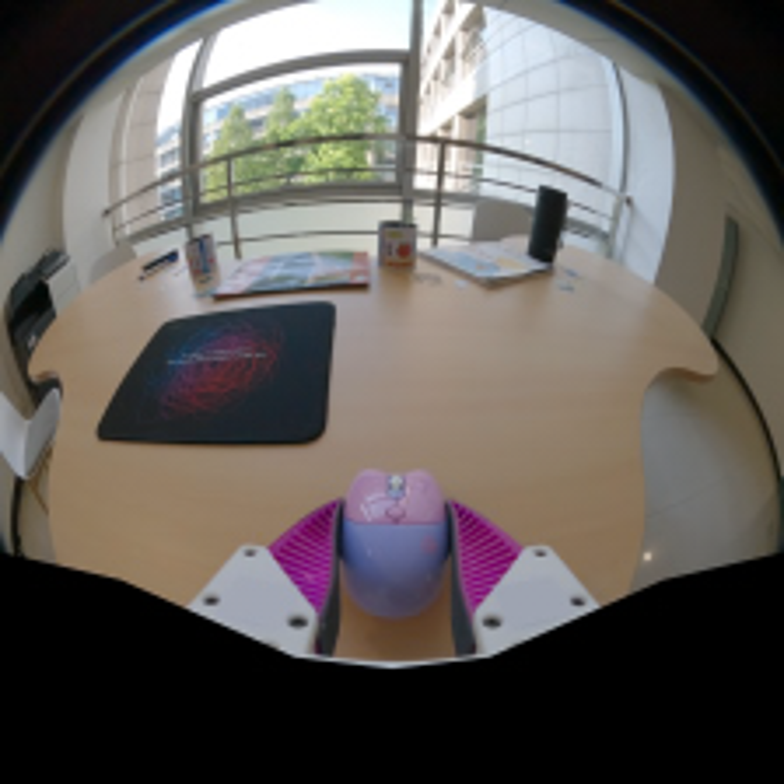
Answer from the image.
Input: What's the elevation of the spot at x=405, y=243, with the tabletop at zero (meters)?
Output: Its height is 0.054 meters.
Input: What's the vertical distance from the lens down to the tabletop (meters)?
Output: The camera is at 0.205 meters.
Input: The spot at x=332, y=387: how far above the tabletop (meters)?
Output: It's 0.000 meters up.
